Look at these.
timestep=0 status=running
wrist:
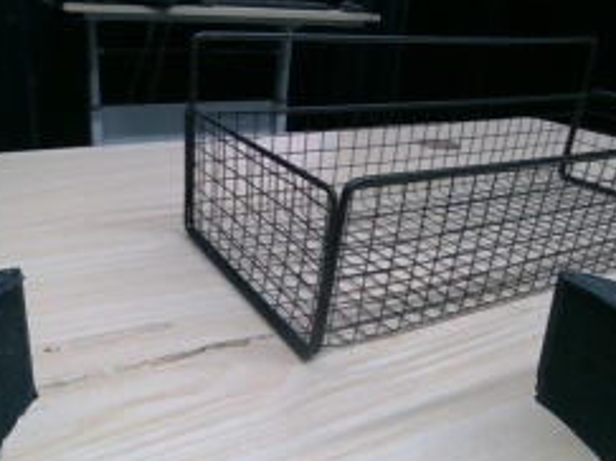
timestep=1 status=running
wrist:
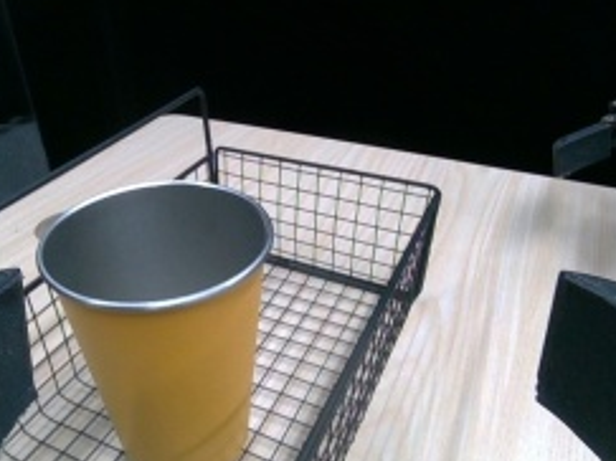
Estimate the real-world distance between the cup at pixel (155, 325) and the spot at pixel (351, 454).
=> 13.5 cm
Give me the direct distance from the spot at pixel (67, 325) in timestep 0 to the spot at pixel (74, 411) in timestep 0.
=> 5.9 cm
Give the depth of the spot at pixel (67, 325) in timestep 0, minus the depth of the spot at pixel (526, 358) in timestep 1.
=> -7.4 cm
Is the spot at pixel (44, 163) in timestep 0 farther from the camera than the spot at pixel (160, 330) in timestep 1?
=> yep
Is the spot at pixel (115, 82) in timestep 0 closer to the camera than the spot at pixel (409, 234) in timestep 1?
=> nope
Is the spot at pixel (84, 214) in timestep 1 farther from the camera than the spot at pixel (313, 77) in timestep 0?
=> nope
